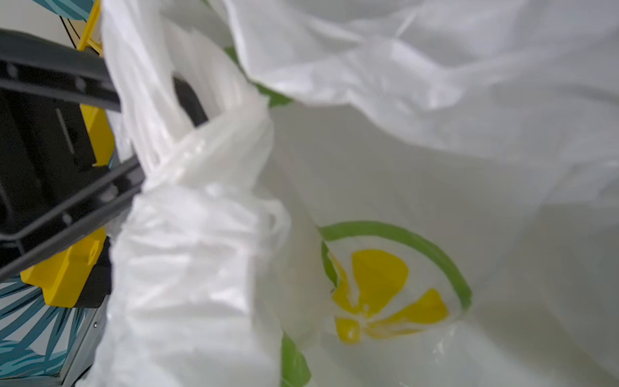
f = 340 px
<question>Guess how far the surface at (488, 70) is from the lens. Reply in plain English.</question>
<answer>I'd estimate 0.056 meters.</answer>
<question>How far does the camera sit from the surface at (164, 93)? Reply in plain English.</question>
<answer>Somewhere near 0.063 meters.</answer>
<question>How far is the surface at (443, 48) from where the picture was taken? Reply in plain English.</question>
<answer>Somewhere near 0.056 meters.</answer>
